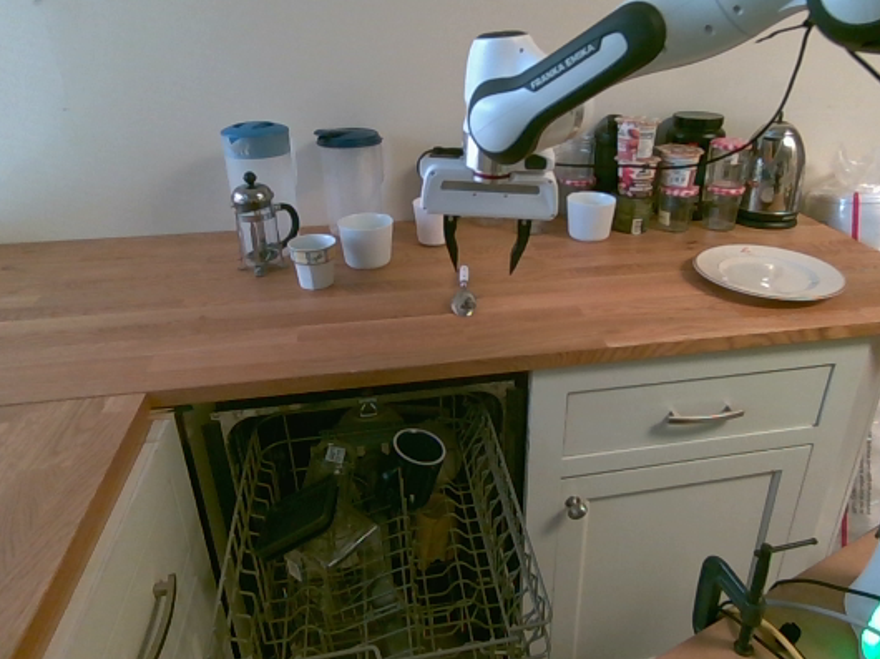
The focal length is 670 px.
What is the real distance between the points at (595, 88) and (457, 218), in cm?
34.6
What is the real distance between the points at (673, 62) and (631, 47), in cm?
5.1
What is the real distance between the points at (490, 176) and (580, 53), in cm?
27.8
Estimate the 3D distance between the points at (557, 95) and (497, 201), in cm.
26.9
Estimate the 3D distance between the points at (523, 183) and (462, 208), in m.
0.096
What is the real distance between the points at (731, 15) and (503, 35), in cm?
30.3
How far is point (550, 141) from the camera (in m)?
0.813
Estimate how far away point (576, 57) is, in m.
0.685
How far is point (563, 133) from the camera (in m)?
0.823
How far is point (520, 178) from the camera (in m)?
0.933
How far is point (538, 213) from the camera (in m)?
0.970
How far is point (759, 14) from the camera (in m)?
0.618
